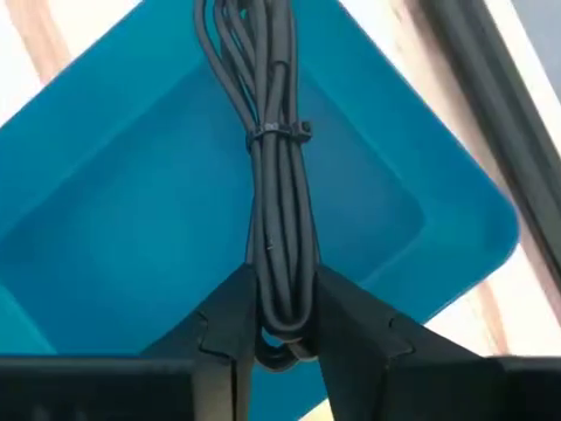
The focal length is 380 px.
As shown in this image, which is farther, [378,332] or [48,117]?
[48,117]

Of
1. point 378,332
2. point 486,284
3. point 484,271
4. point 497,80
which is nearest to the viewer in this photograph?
point 378,332

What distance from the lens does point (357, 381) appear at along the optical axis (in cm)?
7.2

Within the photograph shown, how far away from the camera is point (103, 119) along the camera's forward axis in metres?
0.207

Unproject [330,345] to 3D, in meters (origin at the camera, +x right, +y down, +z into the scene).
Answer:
(0.011, 0.030, 0.086)

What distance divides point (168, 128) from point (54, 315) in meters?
0.140

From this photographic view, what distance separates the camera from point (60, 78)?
0.164 metres

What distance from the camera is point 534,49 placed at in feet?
0.758

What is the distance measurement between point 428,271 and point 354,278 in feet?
0.156

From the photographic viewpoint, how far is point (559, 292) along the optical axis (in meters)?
0.234

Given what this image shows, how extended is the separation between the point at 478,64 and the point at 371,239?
0.111 m

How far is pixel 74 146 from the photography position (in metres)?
0.208

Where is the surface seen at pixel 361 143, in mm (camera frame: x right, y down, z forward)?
(47, -40, 230)

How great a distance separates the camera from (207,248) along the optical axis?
0.758 ft

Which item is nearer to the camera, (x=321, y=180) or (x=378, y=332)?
(x=378, y=332)

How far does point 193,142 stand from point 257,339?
16.1cm

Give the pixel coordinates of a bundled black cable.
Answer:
(274, 200)

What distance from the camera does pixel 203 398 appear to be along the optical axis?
3.7cm
